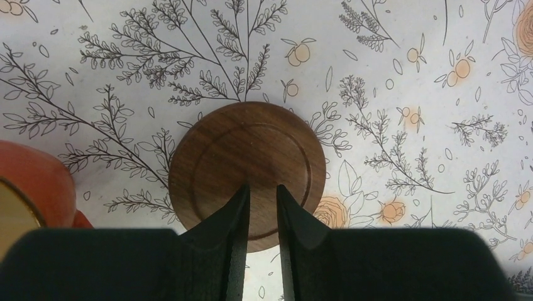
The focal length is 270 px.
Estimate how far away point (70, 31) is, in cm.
11.9
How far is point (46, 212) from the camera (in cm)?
8.7
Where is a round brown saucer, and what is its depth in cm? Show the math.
Pixel: (247, 164)
Opposite edges: (177, 147), (320, 199)
Size in the image = sqrt((320 - 177)**2 + (199 - 147)**2) = 152 px
Real size ~ 8.9 cm
Depth = focal length * real size / size in the image = 270 * 8.9 / 152 = 15.8 cm
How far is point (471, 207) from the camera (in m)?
0.213
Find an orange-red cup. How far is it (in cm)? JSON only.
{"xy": [27, 188], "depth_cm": 8.4}
